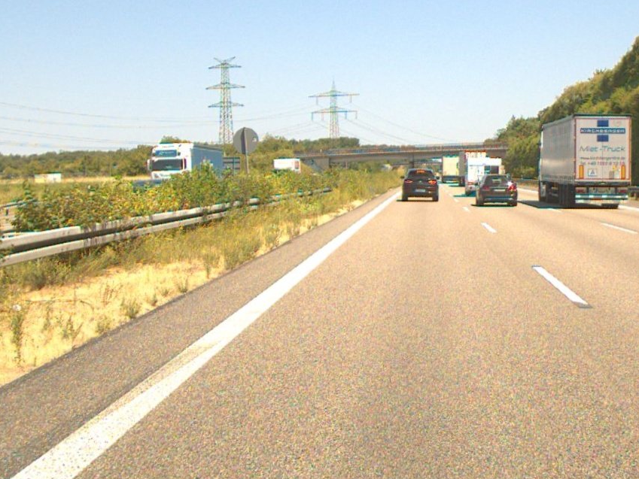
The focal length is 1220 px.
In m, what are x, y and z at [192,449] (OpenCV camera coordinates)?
(-0.70, 1.11, 6.97)

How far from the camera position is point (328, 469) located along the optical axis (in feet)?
20.9

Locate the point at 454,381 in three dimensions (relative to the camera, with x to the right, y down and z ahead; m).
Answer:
(1.00, 1.00, 8.98)

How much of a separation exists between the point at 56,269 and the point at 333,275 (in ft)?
13.5

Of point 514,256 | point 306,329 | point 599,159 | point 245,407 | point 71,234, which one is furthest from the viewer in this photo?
point 599,159

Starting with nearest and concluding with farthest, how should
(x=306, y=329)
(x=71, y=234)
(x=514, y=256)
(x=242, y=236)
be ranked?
(x=306, y=329) → (x=71, y=234) → (x=514, y=256) → (x=242, y=236)

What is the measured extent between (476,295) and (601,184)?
3810 cm

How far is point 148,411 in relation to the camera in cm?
806

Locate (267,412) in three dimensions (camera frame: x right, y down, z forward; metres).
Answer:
(-0.33, 1.06, 7.97)

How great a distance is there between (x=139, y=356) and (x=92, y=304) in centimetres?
363

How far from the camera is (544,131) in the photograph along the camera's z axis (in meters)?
65.7

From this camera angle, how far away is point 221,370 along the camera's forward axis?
9660 millimetres

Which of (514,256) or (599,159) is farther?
(599,159)

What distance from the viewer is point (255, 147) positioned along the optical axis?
36.0 m

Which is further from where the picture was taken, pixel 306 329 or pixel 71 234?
pixel 71 234

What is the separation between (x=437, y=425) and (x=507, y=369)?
229cm

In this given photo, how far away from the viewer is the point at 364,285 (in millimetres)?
16764

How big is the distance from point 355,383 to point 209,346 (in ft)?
7.89

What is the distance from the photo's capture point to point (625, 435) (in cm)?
711

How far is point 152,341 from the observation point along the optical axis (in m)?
11.4

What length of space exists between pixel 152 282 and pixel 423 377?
8083 mm

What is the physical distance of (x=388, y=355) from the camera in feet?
34.2

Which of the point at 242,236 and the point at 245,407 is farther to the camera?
the point at 242,236
